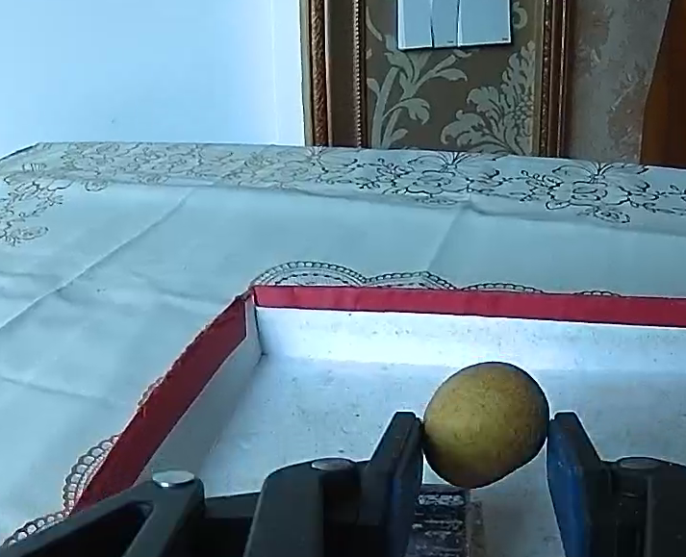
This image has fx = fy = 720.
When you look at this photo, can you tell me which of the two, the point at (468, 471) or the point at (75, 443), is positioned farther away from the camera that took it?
The point at (75, 443)
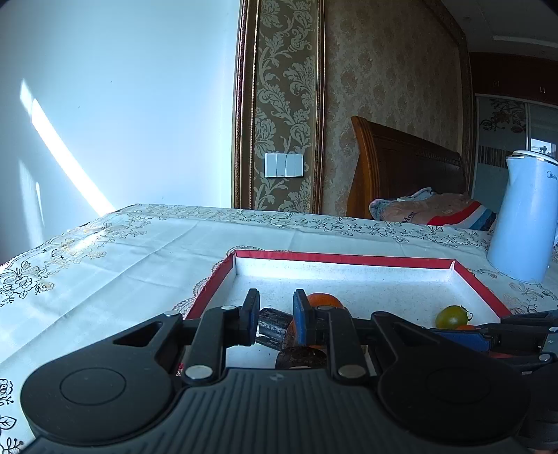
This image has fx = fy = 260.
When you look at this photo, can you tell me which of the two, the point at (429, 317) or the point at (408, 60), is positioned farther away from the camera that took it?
The point at (408, 60)
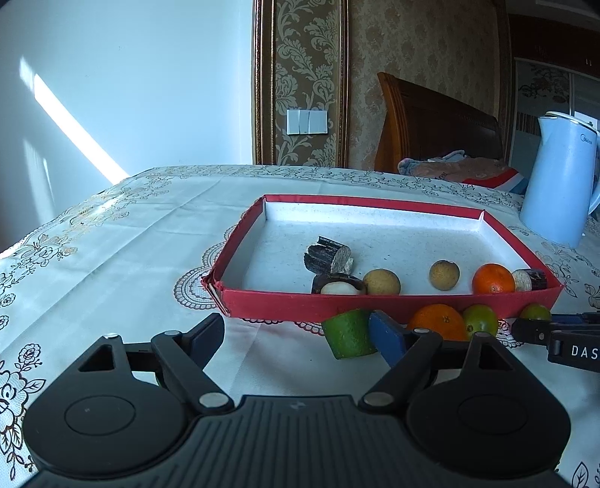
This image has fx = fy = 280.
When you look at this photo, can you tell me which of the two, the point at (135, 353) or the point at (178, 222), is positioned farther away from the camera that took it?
The point at (178, 222)
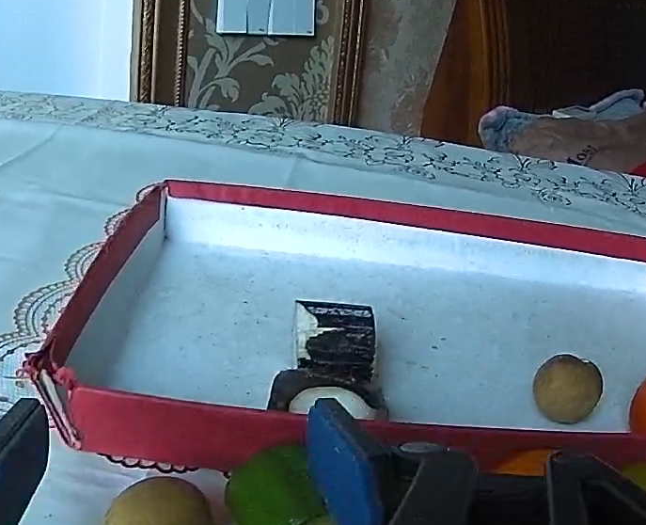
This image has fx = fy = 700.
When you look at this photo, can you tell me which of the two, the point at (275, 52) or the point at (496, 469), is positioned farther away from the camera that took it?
The point at (275, 52)
